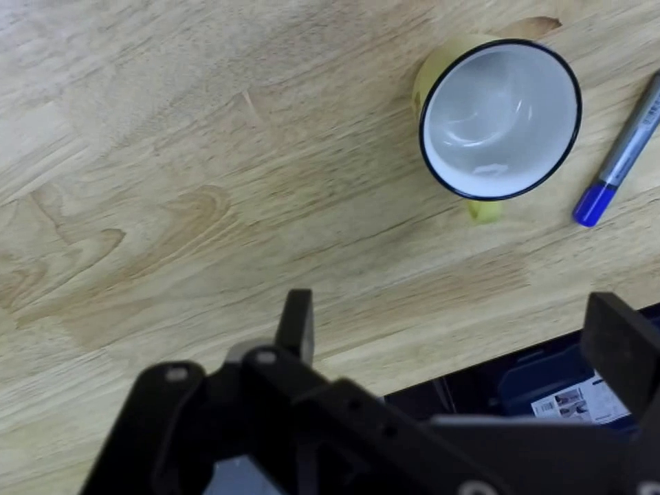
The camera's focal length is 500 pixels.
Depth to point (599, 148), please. Depth: 38.9 cm.
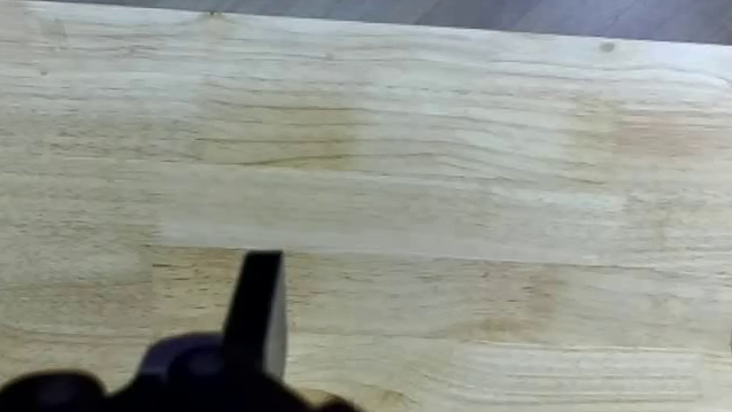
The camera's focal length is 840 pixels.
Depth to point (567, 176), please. Depth: 51.0 cm.
